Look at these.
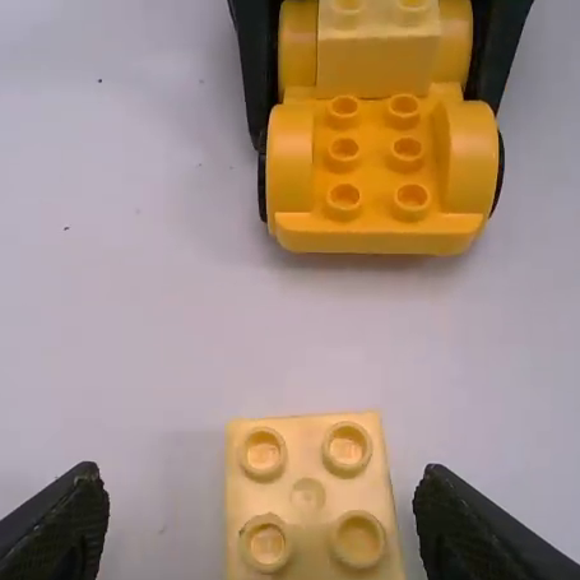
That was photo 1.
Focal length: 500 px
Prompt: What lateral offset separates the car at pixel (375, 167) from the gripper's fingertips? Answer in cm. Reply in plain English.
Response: 3.0 cm to the right to line up with the car at pixel (375, 167).

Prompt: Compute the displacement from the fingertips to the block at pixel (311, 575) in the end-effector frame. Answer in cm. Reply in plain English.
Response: 0.9 cm to the right, 0.7 cm down and 1.3 cm back, relative to the hand.

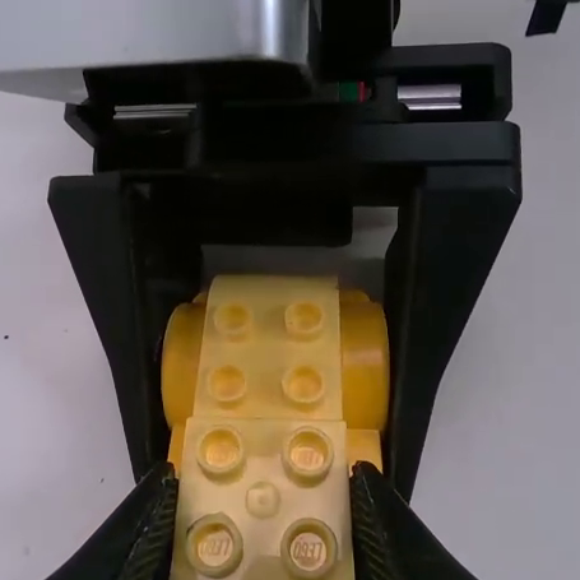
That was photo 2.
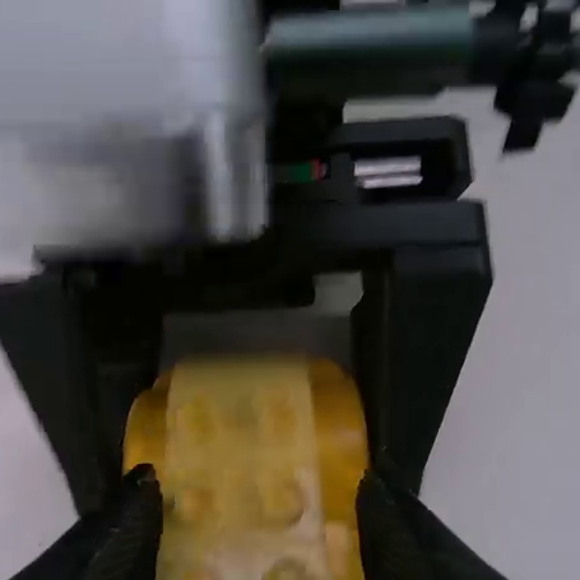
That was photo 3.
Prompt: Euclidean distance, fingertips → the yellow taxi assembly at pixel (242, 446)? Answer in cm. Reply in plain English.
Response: About 1.1 cm straight-line.

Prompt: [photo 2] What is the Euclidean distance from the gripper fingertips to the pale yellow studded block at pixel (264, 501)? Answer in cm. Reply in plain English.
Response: roughly 0.8 cm

